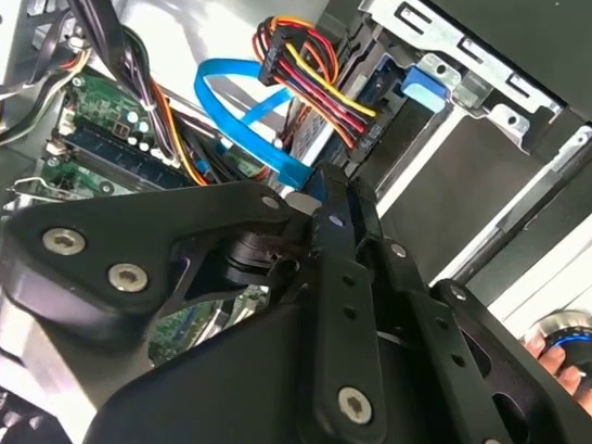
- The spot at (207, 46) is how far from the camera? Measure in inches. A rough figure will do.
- 12in
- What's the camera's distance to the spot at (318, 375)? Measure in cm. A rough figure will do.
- 7cm
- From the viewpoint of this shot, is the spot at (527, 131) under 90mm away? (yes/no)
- No
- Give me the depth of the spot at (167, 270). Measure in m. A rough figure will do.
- 0.08m
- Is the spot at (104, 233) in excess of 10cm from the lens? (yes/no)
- No
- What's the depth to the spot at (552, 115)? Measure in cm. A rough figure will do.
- 15cm
